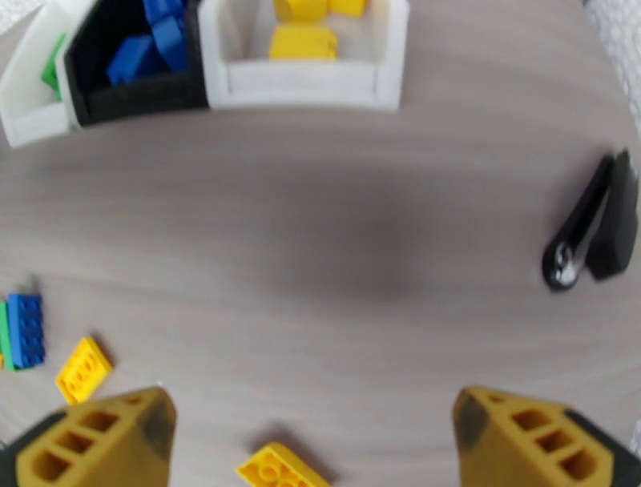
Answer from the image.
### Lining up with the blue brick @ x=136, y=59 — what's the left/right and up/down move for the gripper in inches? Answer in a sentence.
Slide 5.6 inches to the left and 4.8 inches up.

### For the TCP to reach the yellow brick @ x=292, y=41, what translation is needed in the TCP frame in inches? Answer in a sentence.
Go 0.8 inches to the left, 4.6 inches up and 6.9 inches forward.

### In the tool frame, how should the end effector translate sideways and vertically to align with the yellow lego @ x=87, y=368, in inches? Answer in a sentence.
The alignment correction needed for the yellow lego @ x=87, y=368 in the end effector's frame is 7.0 inches to the left and 3.4 inches down.

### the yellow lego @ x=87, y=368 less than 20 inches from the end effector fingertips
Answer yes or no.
Yes

